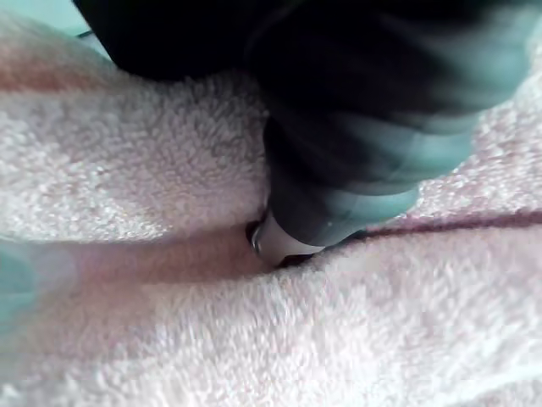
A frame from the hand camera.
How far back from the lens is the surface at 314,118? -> 3.0 in
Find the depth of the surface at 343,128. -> 2.9 in
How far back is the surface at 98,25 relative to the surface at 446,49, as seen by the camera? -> 2.0 in
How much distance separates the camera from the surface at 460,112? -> 2.4 in
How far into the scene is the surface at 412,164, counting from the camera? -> 2.9 in
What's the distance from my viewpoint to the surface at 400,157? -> 2.9 in
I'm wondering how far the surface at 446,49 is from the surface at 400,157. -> 1.1 in
